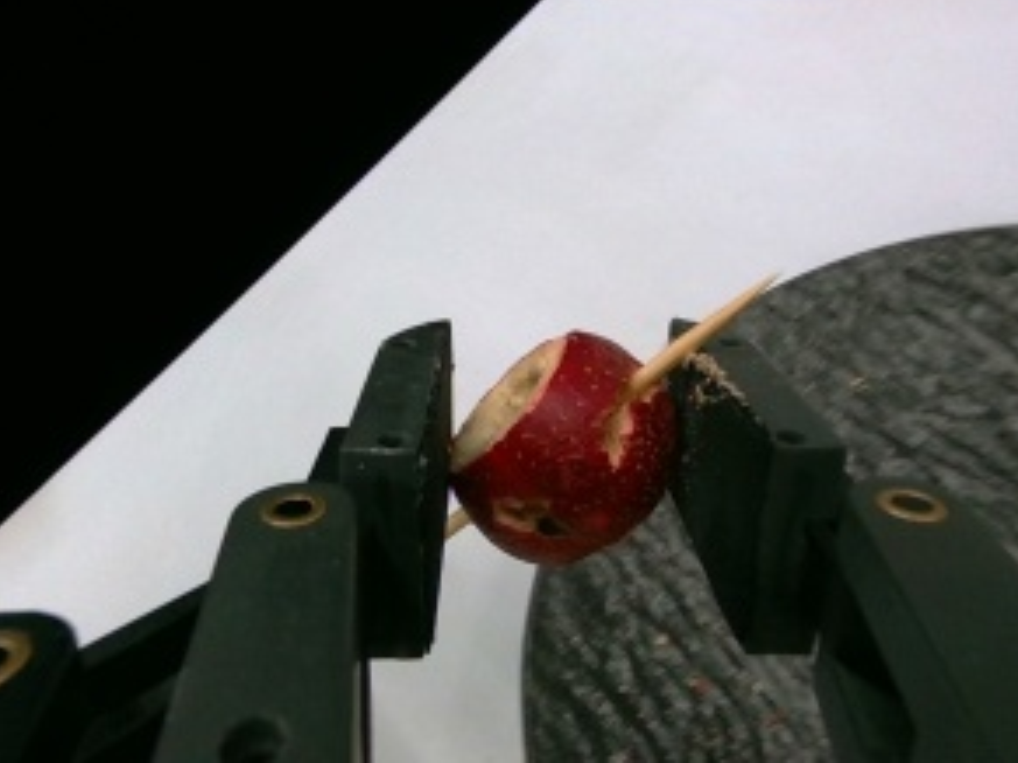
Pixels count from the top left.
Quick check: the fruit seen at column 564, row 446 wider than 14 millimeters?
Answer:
Yes
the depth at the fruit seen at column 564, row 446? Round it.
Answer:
9 centimeters
